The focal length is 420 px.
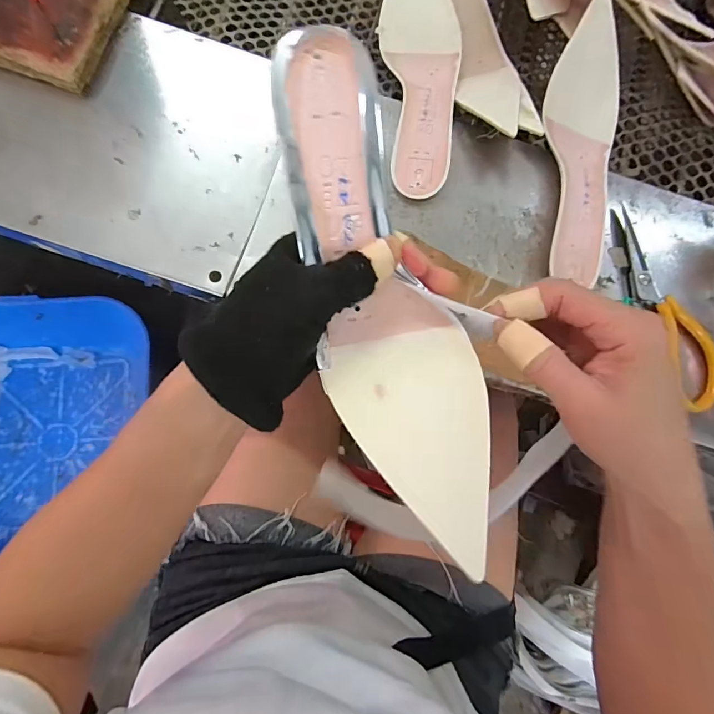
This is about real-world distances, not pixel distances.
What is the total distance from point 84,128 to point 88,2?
114 mm

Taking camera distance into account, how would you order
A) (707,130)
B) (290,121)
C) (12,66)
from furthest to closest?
(707,130)
(12,66)
(290,121)

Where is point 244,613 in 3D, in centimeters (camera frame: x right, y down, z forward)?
(-9.2, 21.0, 35.6)

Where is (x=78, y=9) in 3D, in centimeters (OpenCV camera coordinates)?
(-24.7, -30.9, 35.5)

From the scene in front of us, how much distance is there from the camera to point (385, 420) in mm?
213

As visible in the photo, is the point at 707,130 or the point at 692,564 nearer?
the point at 692,564

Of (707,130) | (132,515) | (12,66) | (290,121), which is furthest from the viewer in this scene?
(707,130)

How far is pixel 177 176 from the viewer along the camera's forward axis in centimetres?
36.9

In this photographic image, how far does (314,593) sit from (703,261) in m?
0.493

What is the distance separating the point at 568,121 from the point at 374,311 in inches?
12.23

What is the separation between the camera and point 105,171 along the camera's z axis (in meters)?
0.364

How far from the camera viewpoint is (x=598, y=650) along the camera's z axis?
0.279 meters

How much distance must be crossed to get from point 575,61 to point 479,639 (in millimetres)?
551

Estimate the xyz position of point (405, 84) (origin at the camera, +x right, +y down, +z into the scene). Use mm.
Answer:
(47, -267, 391)

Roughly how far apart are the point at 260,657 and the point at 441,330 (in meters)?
0.258

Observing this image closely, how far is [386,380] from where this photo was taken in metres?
0.216

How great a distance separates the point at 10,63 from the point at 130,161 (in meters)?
0.132

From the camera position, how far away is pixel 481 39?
41.5 centimetres

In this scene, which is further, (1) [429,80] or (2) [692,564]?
(1) [429,80]

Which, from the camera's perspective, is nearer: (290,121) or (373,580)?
(290,121)

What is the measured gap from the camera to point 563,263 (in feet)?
1.192

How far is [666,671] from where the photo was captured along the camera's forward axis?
0.235 m

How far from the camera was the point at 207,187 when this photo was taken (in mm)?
369
